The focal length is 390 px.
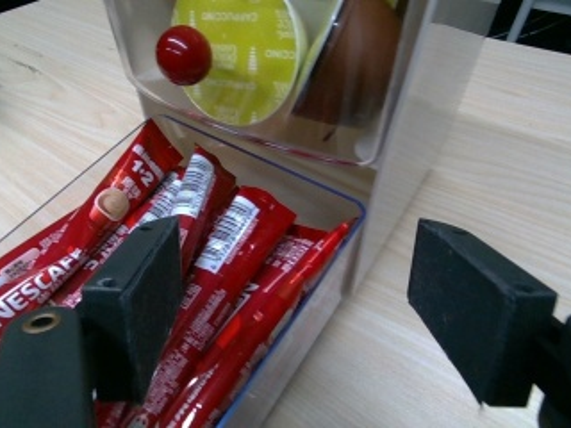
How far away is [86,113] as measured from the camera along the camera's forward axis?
344 millimetres

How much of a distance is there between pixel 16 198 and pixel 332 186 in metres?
0.24

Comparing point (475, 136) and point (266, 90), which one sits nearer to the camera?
point (266, 90)

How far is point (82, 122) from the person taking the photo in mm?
334

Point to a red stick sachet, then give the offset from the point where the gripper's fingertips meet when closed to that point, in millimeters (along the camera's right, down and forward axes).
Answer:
(15, 298), offset (-97, 24, 18)

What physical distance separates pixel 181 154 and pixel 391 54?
0.13 metres

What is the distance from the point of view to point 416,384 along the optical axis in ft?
0.62

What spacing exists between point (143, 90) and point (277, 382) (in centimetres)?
13.4

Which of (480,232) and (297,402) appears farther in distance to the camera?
(480,232)

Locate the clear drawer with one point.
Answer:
(309, 309)

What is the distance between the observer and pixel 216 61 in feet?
0.45

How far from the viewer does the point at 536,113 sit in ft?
1.14

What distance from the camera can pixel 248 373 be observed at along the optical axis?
122 millimetres

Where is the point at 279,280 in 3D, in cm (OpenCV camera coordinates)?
(-0.3, 2.5, 14.3)

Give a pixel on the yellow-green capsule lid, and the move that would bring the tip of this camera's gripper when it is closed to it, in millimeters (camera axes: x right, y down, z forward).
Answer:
(247, 54), offset (-14, -61, 20)

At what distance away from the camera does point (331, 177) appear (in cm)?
15.1

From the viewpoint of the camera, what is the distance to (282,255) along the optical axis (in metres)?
0.16

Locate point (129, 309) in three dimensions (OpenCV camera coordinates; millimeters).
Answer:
(-26, 16, 63)

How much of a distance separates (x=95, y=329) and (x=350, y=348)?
0.16m

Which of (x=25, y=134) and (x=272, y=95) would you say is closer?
(x=272, y=95)
